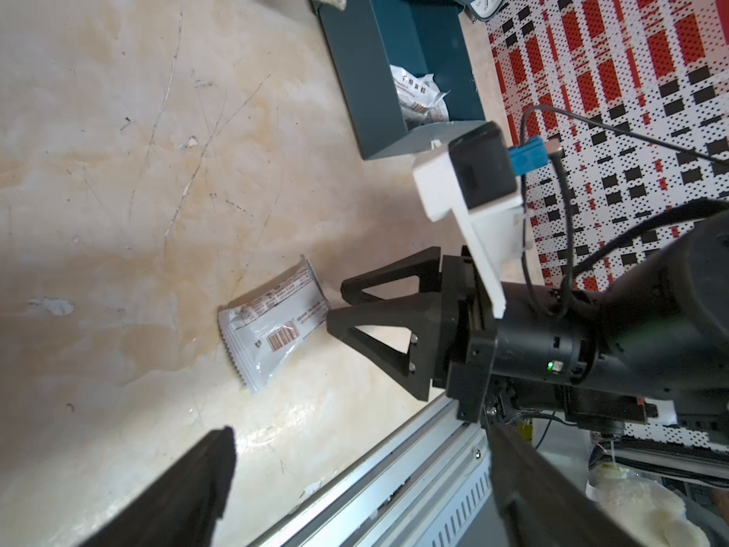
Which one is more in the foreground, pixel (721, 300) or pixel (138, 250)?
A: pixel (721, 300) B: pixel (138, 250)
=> A
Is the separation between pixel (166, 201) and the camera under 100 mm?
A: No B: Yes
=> A
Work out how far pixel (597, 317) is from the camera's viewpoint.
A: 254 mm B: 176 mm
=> B
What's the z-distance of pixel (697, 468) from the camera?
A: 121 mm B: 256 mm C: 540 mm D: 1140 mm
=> C
